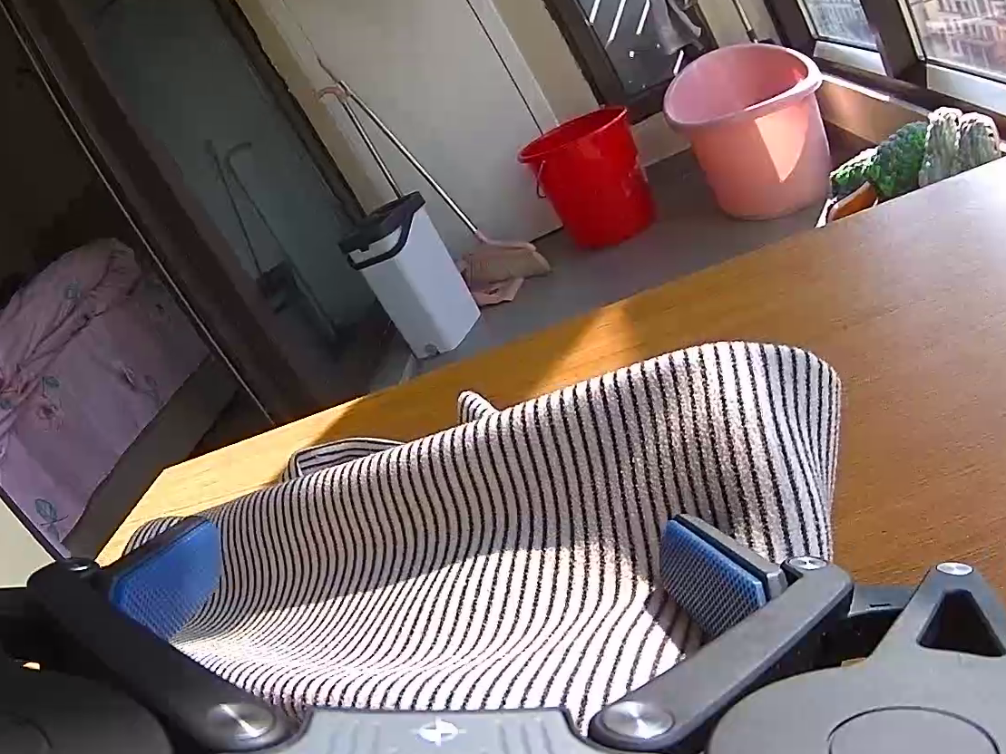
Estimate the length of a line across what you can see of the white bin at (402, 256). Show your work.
Real span ≈ 22.8 cm
Opposite edges: (378, 297), (452, 260)
Apparent span = √((452 - 378)² + (297 - 260)²) = 83 px
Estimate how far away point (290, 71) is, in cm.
198.0
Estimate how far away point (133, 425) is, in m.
1.74
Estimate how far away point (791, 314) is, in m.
0.24
